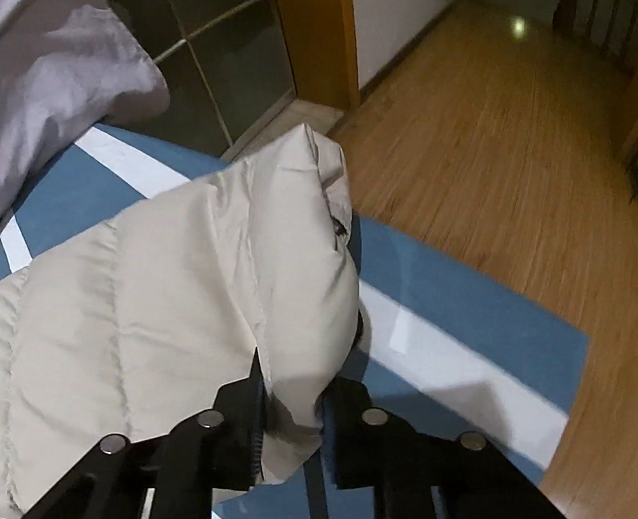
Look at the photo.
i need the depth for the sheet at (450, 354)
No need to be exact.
15 cm

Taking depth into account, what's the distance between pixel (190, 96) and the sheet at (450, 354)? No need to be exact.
102 cm

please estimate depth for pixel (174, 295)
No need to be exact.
17 cm

